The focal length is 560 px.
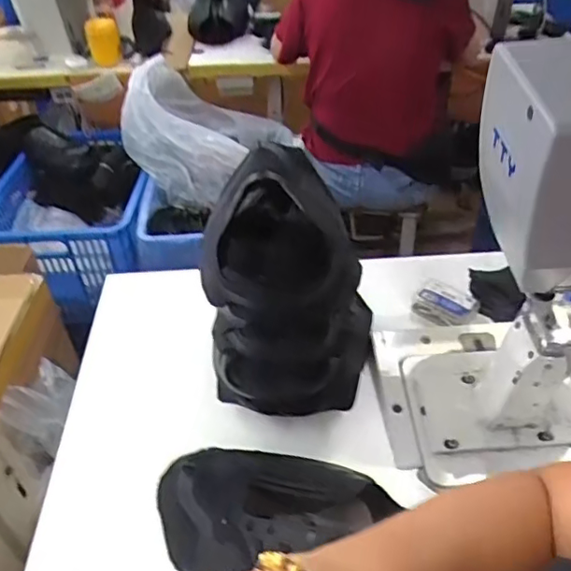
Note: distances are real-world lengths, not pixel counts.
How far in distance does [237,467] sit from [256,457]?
0.035m

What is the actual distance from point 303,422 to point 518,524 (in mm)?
417

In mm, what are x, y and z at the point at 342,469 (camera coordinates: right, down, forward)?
(62, 202, 615)

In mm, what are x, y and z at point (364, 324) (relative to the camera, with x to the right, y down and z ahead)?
(110, 55, 785)

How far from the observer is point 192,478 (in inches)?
21.54

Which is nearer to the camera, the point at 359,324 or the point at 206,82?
the point at 359,324

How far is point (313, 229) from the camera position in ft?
1.885

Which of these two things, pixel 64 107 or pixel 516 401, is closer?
pixel 516 401

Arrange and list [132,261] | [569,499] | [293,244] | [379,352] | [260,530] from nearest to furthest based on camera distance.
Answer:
[569,499]
[260,530]
[293,244]
[379,352]
[132,261]

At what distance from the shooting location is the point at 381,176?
1481 mm

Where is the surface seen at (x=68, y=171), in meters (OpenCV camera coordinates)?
(-0.670, -0.352, 1.739)

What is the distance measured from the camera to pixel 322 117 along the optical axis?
1.949 metres

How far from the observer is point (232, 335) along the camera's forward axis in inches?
25.37

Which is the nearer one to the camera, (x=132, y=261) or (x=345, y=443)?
(x=345, y=443)

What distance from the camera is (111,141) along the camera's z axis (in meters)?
1.991

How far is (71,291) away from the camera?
147.6 centimetres

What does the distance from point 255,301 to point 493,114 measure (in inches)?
10.87

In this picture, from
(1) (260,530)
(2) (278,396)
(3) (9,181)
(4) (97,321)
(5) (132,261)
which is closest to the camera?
(1) (260,530)

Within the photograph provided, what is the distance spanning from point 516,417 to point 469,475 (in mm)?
86

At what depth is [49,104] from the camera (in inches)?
76.31

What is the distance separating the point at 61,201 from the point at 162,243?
24.83 inches

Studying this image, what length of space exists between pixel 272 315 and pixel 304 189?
15.2 centimetres

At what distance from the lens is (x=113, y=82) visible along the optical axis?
180.0 centimetres
